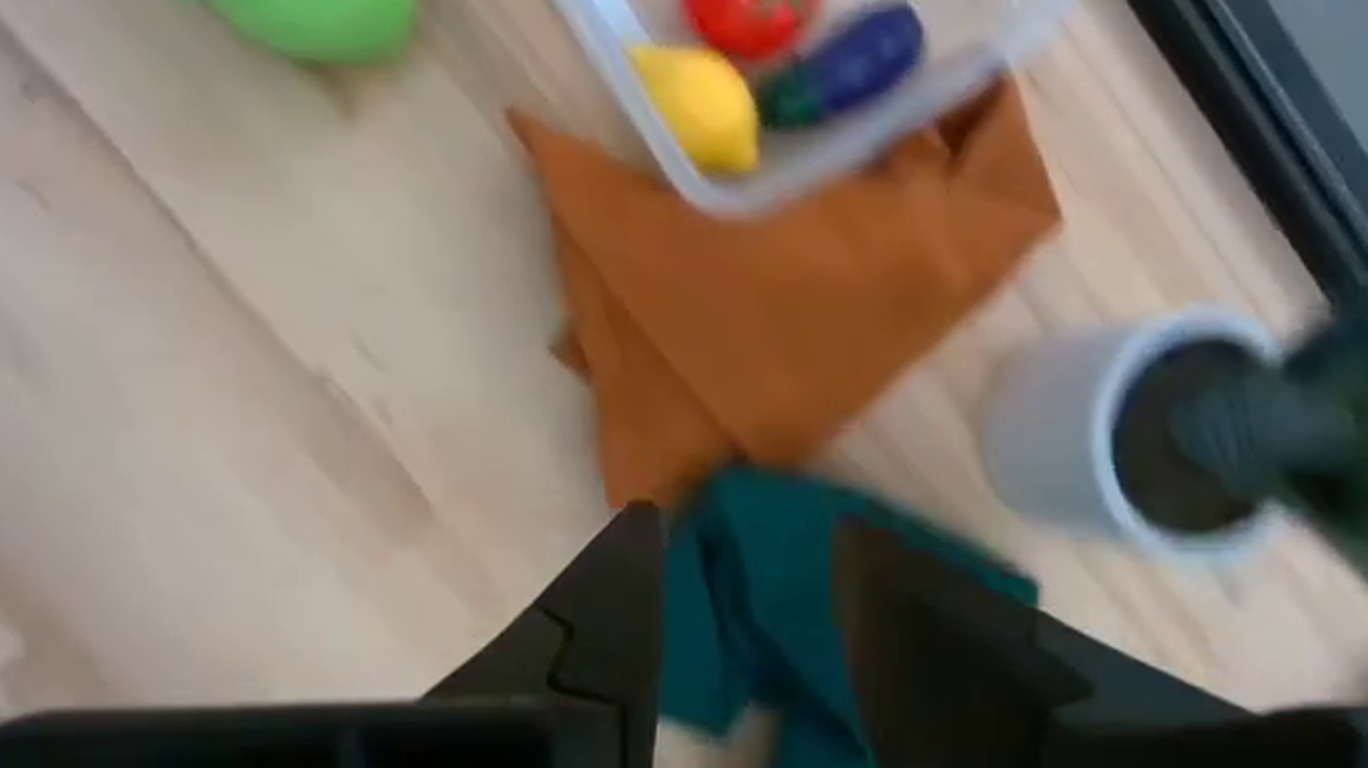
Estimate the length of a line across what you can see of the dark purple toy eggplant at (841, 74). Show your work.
Real span ≈ 7.0 cm
Edge pixels: (770, 128), (916, 18)
Span in pixels = √((916 − 770)² + (128 − 18)²) = 183 px
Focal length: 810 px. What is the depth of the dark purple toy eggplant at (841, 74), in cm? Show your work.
Depth = focal length × real span ÷ span in pixels = 810 × 7.0 ÷ 183 = 31.0 cm
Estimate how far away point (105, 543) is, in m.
0.29
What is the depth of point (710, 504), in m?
0.29
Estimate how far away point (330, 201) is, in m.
0.31
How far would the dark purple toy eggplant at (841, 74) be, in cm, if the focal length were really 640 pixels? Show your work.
Depth = focal length × real span ÷ span in pixels = 640 × 7.0 ÷ 183 = 24.5 cm
